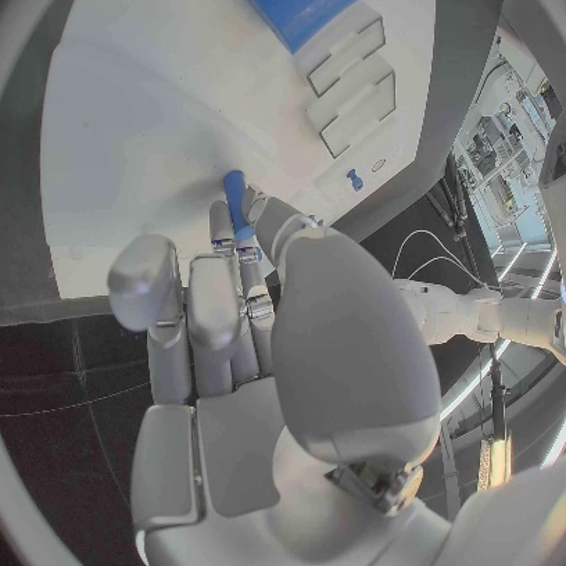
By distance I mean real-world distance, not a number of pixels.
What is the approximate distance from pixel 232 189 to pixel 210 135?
3.4cm

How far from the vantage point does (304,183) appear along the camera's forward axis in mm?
192

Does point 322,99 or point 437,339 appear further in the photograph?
point 437,339

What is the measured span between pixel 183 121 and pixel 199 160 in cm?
2.7

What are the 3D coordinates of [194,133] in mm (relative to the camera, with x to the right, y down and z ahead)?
(-54, -70, 91)

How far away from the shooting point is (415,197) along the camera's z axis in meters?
0.515

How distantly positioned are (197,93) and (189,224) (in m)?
0.094

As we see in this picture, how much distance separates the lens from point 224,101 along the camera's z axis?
0.084 meters

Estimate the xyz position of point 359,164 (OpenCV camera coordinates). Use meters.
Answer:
(0.095, -0.116, 0.200)

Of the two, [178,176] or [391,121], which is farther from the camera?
[391,121]

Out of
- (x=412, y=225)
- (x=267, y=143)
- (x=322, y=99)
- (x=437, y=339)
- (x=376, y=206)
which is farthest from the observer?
(x=412, y=225)

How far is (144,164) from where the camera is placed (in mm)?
87

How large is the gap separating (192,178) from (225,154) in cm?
2.7

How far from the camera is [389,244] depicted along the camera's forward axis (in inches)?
25.65

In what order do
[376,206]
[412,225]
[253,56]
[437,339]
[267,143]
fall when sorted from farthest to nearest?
[412,225] → [376,206] → [437,339] → [267,143] → [253,56]

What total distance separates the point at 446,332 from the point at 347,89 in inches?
15.73

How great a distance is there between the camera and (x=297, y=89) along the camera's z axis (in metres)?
0.096

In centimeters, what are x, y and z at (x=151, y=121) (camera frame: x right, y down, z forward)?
(-7.1, -6.6, 7.1)

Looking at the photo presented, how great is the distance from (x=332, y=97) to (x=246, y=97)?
5.6cm

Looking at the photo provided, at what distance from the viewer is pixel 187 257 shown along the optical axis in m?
0.190

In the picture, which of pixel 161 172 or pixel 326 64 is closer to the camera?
pixel 326 64

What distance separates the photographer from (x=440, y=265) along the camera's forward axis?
56.3cm

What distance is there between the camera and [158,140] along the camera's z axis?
81mm
